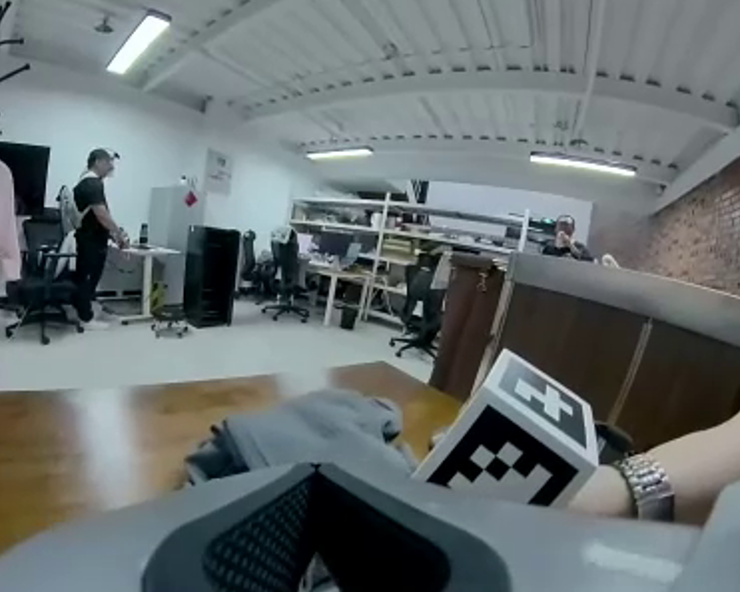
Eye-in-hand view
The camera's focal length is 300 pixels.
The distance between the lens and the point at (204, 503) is 6.2 cm.
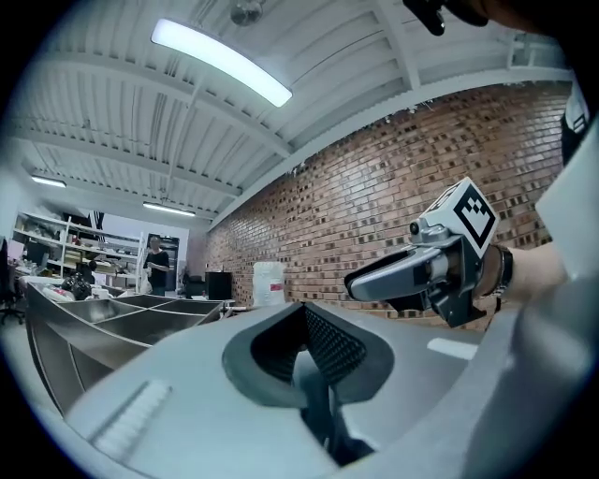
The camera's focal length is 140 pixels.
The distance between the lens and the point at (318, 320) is 8.3 cm.
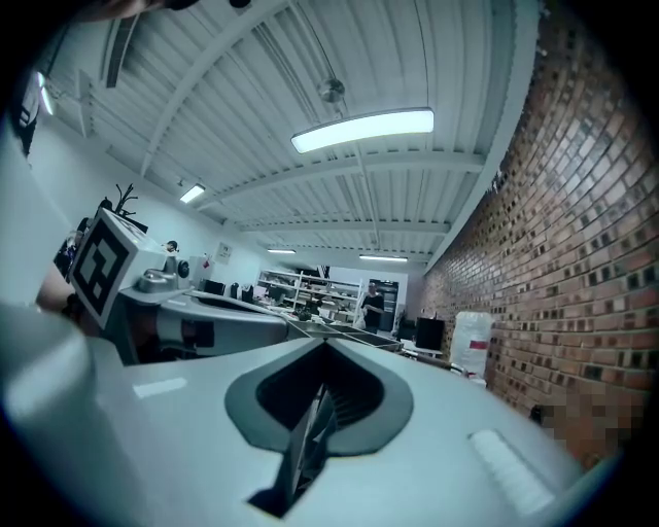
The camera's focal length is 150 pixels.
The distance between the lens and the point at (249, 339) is 10.5 cm.
